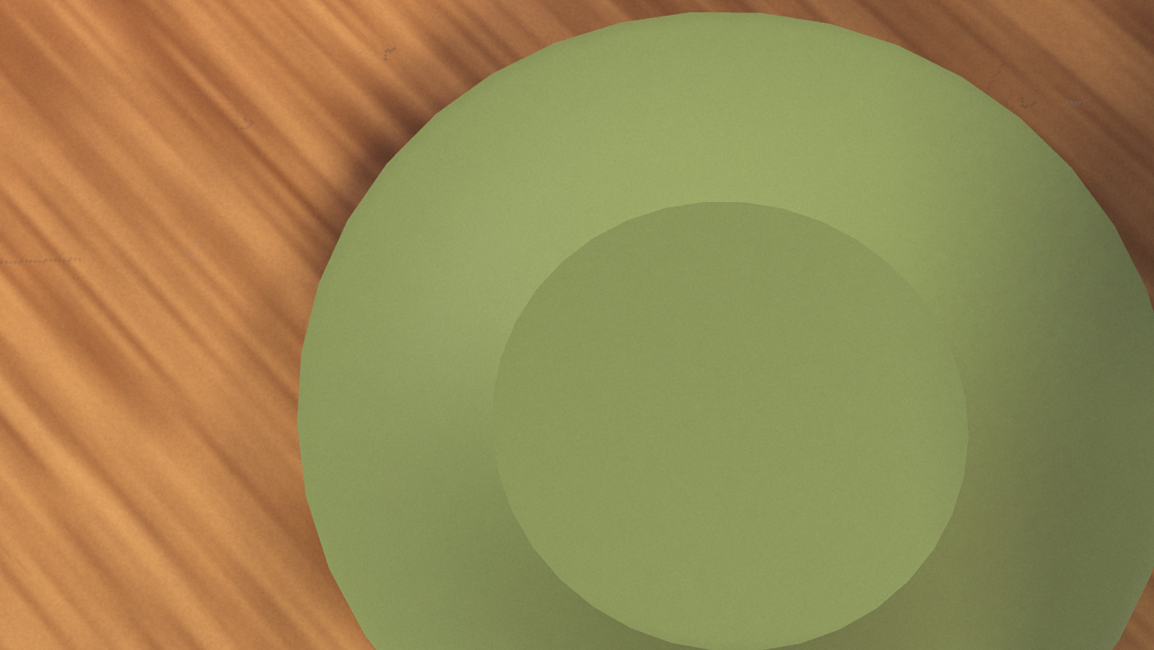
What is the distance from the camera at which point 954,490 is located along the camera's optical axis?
37.4 centimetres

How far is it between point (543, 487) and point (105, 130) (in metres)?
0.119

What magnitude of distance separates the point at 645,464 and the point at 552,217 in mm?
53

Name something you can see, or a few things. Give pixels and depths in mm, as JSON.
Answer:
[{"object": "plate", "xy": [730, 362], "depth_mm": 384}]

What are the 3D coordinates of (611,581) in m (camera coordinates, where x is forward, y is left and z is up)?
(0.367, -0.006, -0.047)

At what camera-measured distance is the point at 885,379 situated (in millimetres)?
383

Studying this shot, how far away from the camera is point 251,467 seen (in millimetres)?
379

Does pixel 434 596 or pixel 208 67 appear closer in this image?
pixel 434 596

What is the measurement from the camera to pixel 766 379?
38.3 cm

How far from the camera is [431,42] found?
41.5 cm

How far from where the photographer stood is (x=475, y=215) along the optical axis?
0.387 m

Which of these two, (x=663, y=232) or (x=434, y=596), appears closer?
(x=434, y=596)

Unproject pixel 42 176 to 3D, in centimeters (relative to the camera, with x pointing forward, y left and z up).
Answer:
(40.3, 10.8, 3.0)

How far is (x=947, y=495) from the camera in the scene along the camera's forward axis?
1.227 ft

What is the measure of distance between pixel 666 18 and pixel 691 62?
1.0cm

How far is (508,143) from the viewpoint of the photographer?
0.390m

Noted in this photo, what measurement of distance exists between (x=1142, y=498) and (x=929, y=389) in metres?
0.045

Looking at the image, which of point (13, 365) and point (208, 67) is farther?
point (208, 67)
